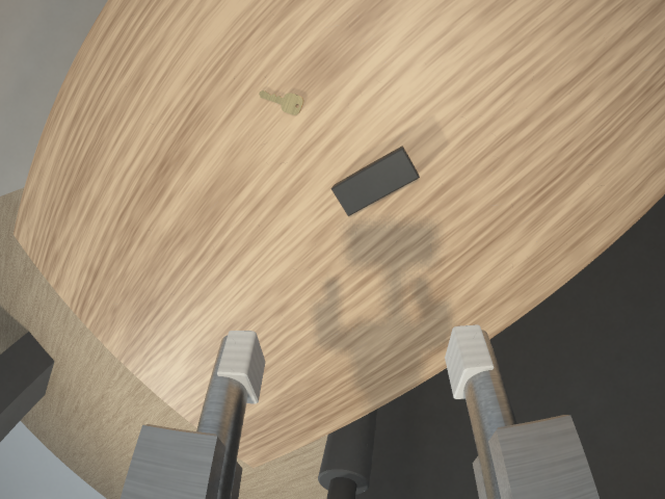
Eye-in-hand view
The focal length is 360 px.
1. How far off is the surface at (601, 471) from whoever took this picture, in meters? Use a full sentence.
The range from the camera to the surface at (601, 471) is 0.343 meters.
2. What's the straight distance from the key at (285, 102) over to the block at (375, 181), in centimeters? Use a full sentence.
Measured in 3D, the distance from the key at (285, 102) to the block at (375, 181) is 11.9 centimeters.
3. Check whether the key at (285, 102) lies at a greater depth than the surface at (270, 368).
No.
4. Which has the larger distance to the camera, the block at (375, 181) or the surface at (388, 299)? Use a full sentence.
Between the block at (375, 181) and the surface at (388, 299), the greater distance from the camera belongs to the surface at (388, 299).
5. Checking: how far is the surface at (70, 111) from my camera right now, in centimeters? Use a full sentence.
Seen from the camera, the surface at (70, 111) lies at a depth of 37.8 centimeters.
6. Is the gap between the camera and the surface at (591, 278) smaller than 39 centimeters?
No.
